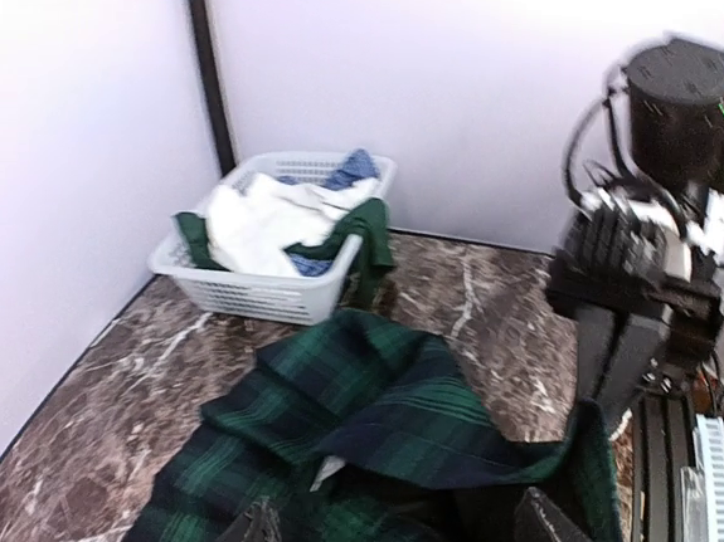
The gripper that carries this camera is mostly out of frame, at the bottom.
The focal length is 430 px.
Question: What lateral offset do the fingertips have to make up to be aligned with the white basket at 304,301 in cm? Positive means right.
Answer: -10.3

Question: Left/right offset of the tartan at 331,372 with respect to the end effector in cm? Positive means right.
Answer: -6.0

Question: How much more must the gripper move forward for its fingers to be level with the tartan at 331,372 in cm?
Answer: 28.0

Question: Let me know the depth of the white basket. I need it in cm.
Answer: 49.0

